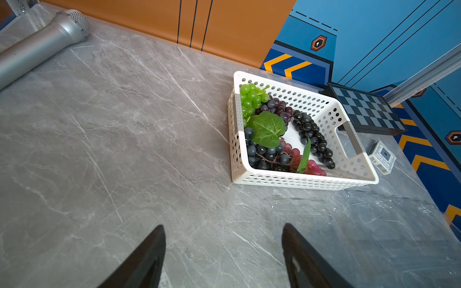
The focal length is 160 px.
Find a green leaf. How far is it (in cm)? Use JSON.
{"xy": [266, 123], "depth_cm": 31.0}
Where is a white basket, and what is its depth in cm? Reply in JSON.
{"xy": [354, 172], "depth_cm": 35.2}
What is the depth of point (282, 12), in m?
0.430
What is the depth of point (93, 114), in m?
0.280
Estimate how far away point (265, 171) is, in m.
0.238
